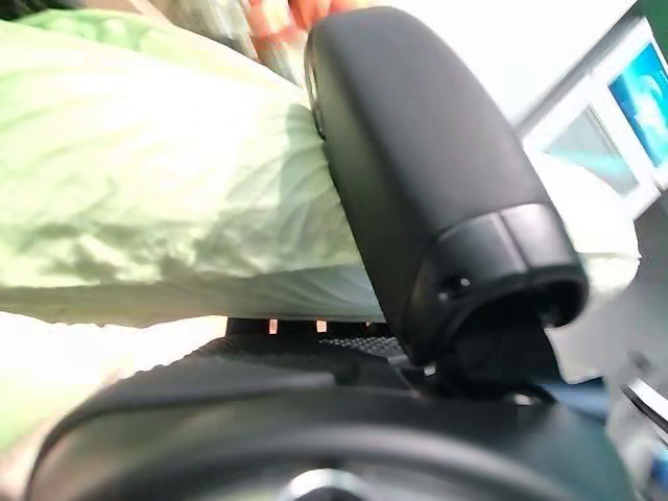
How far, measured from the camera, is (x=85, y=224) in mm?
78

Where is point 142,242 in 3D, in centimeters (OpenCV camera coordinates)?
(-4.8, 0.0, 8.0)

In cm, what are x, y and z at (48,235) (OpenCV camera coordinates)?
(-7.1, -0.2, 7.8)

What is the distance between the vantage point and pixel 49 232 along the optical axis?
7.8 cm

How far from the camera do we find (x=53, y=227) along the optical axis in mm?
78

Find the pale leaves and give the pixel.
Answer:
(135, 197)

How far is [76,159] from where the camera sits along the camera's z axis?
0.08 metres

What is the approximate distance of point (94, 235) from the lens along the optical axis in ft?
0.26

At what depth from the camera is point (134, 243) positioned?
0.08 m

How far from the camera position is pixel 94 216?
0.08 metres

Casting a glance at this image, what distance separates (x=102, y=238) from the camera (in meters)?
0.08
